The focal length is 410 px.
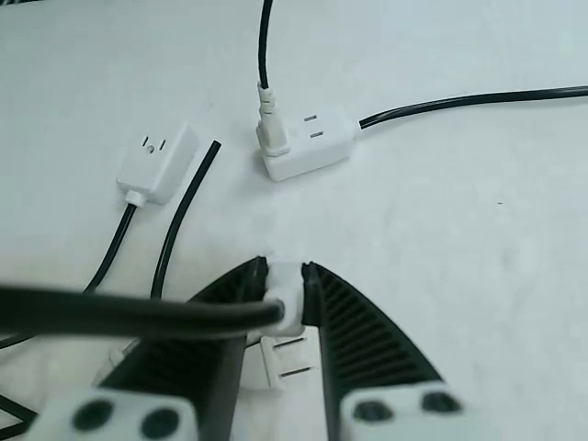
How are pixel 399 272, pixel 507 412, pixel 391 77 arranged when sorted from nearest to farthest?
pixel 507 412 < pixel 399 272 < pixel 391 77

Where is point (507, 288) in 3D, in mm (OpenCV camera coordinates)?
(97, 32, 196)

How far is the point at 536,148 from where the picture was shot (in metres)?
0.226

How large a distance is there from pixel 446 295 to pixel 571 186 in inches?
3.50

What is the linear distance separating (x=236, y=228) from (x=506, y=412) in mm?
156

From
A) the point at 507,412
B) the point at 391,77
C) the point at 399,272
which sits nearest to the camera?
the point at 507,412

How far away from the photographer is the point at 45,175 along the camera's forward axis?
27.3 centimetres

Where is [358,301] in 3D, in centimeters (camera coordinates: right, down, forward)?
(1.6, 2.2, 11.4)

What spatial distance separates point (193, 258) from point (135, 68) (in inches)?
6.62

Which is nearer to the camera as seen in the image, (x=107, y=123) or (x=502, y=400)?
(x=502, y=400)

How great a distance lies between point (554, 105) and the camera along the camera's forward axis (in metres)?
0.237

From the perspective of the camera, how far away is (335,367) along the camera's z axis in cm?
9.1

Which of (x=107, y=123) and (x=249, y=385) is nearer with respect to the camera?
(x=249, y=385)

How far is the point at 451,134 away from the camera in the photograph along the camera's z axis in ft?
0.783

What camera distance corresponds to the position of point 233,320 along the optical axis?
0.098 m

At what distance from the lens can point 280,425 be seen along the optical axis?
0.183m

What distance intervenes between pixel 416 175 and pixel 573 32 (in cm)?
14.3

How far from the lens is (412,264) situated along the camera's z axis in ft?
0.683

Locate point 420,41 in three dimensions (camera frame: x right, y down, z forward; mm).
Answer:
(78, -118, 275)

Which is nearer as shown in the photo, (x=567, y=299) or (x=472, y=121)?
(x=567, y=299)

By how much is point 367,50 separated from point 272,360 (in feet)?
0.681

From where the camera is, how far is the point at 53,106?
0.995 ft

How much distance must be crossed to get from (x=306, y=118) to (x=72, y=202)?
0.507ft
